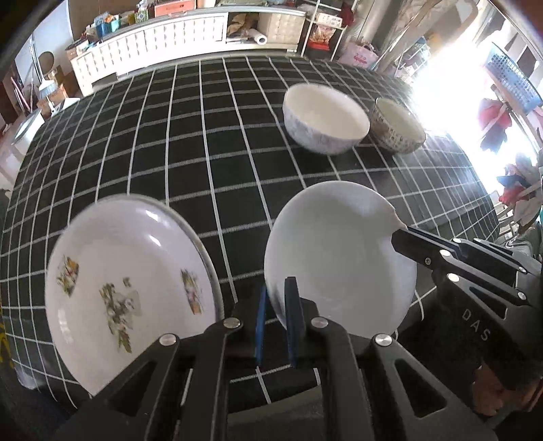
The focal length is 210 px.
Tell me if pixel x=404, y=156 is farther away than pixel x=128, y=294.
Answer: Yes
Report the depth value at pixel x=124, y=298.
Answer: ~0.138 m
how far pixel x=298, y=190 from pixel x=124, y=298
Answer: ~0.209 m
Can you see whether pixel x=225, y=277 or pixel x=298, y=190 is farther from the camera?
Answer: Pixel x=298, y=190
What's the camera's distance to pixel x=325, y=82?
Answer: ~0.346 m
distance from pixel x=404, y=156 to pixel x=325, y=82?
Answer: ~0.218 m
